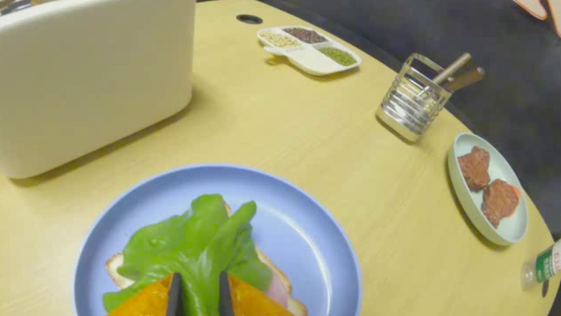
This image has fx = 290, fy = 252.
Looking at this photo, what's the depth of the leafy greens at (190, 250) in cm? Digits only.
14.4
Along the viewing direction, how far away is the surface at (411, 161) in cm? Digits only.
36.4
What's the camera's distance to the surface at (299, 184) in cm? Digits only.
28.7
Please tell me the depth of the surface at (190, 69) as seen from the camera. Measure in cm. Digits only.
26.0
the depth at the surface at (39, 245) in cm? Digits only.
16.5
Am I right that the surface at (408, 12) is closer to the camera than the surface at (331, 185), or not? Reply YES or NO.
NO
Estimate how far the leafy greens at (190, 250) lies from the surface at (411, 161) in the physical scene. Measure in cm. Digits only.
32.0
